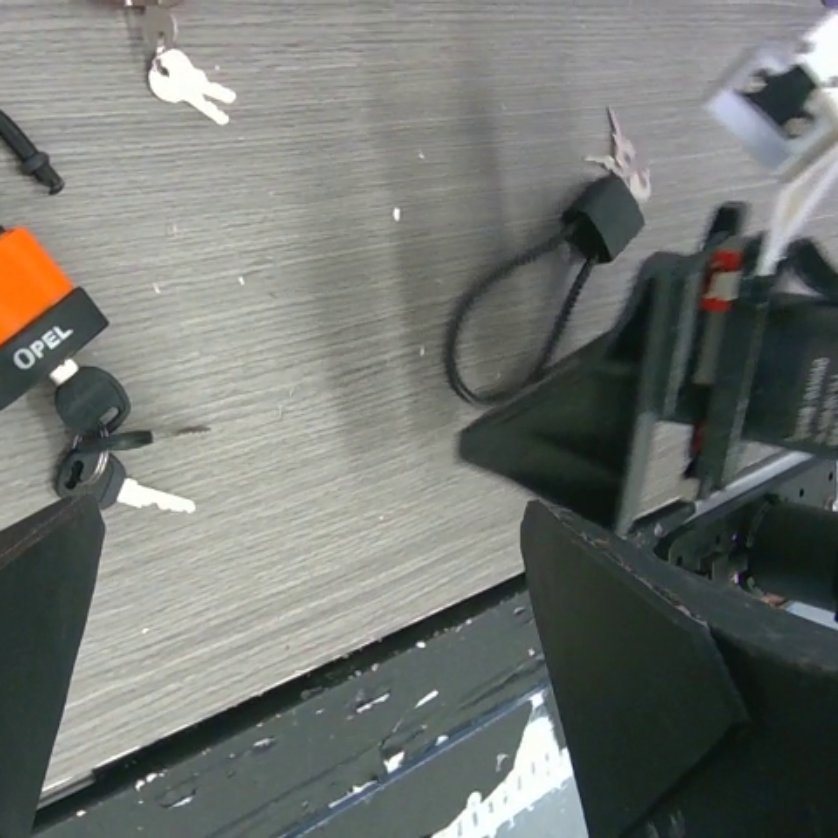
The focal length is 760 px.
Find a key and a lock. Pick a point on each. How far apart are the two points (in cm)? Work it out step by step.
Key: at (182, 82), depth: about 27.2 cm
Lock: at (6, 313), depth: about 23.3 cm
Gap in the image plane: about 10.1 cm
Depth gap = 27.2 - 23.3 = 3.9 cm
Total distance = sqrt(gap in the image plane^2 + depth gap^2) = sqrt(10.1^2 + 3.9^2) = 10.8 cm
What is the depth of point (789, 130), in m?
0.234
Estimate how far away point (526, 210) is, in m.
0.370
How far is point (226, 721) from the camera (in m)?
0.321
